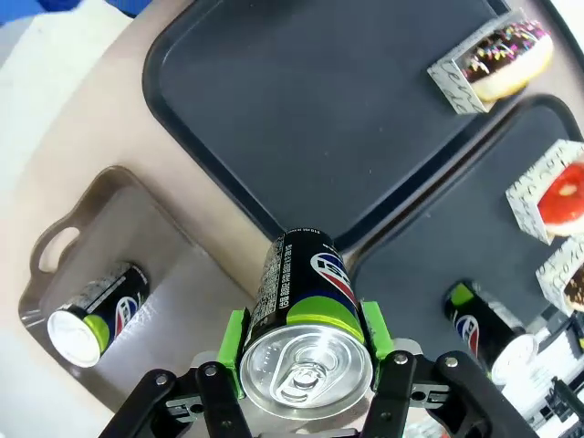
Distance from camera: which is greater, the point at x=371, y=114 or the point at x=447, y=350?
the point at x=447, y=350
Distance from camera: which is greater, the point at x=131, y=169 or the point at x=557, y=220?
the point at x=131, y=169
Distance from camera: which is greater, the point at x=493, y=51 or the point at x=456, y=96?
the point at x=456, y=96
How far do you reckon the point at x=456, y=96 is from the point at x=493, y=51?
about 2.4 inches
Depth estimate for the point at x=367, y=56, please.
about 10.3 inches
